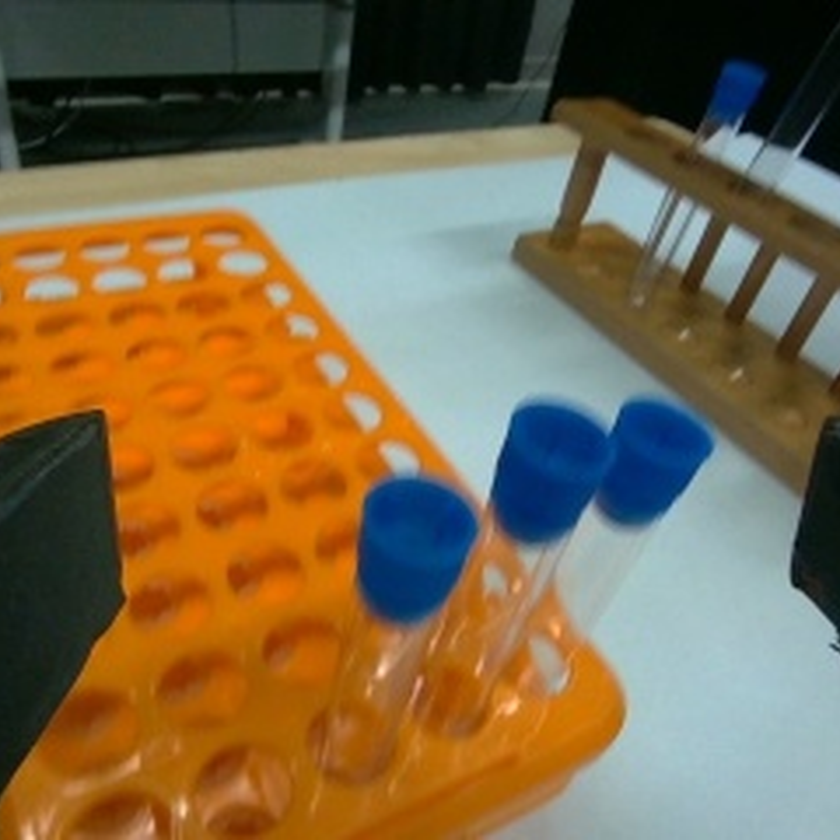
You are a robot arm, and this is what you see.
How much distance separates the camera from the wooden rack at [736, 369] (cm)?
Maybe 33.8 cm.
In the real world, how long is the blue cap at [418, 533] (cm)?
That's around 2.0 cm.
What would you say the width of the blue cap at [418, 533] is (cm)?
Probably around 1.3 cm.
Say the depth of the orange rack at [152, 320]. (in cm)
That's 25.1 cm.
